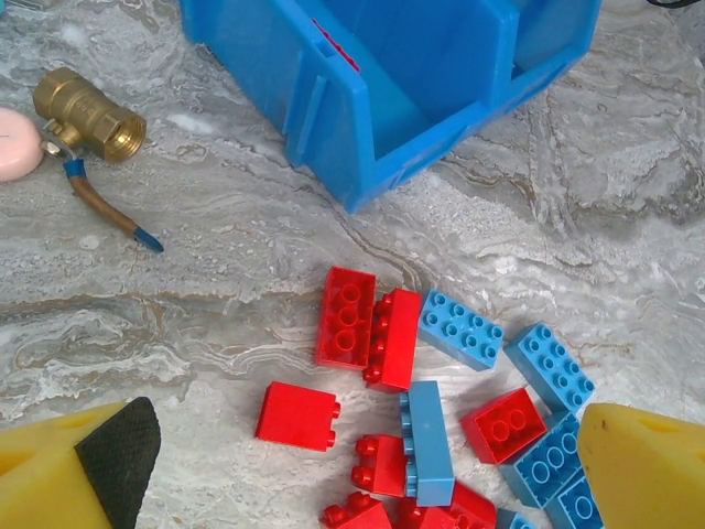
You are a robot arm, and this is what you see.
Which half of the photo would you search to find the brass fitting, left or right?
left
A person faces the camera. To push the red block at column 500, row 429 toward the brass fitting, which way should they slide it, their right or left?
right
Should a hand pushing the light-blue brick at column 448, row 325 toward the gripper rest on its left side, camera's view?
no
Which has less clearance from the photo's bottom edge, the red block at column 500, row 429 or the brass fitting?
the red block
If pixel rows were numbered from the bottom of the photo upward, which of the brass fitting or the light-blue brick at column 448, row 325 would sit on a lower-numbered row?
the light-blue brick
